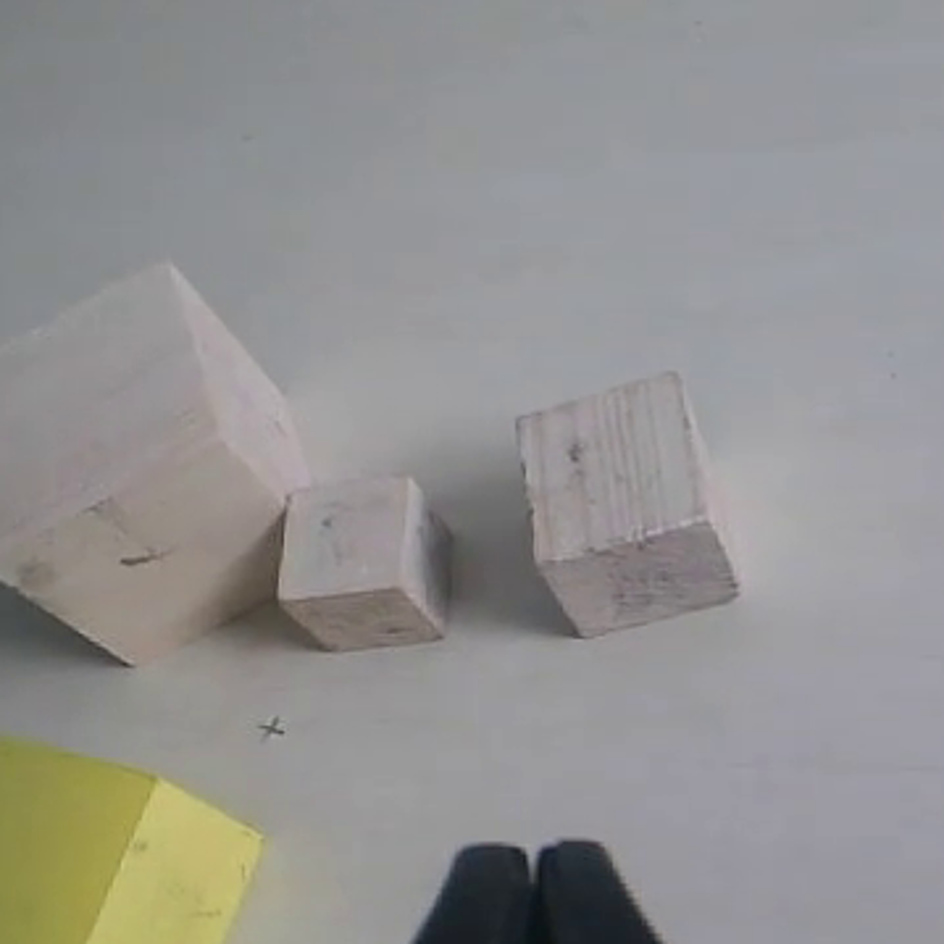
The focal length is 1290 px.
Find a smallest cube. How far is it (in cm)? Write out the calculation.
Position in the image: (366, 553)
Endpoints: (364, 479), (364, 648)
Size in pixels = 648 - 479 = 169 px
Real size ~ 5.3 cm
Distance from the camera = focal length * real size / size in pixels = 1290 * 5.3 / 169 = 40.5 cm
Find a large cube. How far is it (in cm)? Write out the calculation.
Position in the image: (132, 458)
Endpoints: (48, 324), (209, 626)
Size in pixels = sqrt((209 - 48)**2 + (626 - 324)**2) = 342 px
Real size ~ 10.8 cm
Distance from the camera = focal length * real size / size in pixels = 1290 * 10.8 / 342 = 40.7 cm
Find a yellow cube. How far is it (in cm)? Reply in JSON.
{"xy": [85, 882], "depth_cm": 33.6}
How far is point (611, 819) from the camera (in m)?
0.360
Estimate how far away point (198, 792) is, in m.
0.410
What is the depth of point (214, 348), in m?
0.404
